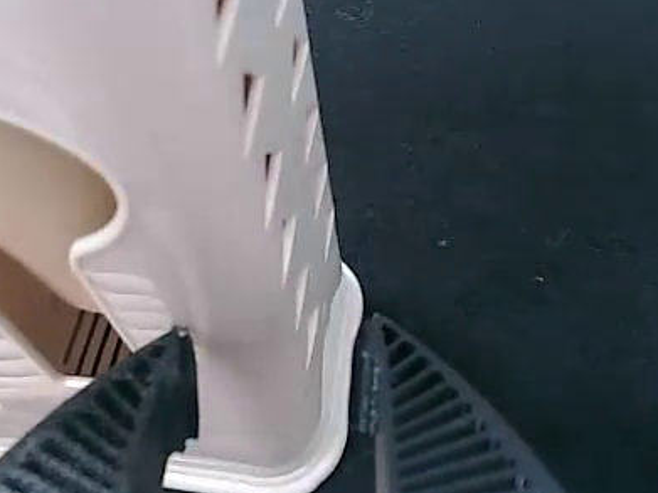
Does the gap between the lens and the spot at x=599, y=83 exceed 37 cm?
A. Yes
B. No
B.
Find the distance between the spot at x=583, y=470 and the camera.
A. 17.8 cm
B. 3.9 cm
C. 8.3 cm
A.
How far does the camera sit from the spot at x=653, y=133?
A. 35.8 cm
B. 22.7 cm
B.
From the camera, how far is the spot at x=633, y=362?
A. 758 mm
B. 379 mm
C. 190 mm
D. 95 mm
C.
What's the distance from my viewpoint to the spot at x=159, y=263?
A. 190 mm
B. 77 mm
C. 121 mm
C.
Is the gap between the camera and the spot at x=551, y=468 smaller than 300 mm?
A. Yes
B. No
A.
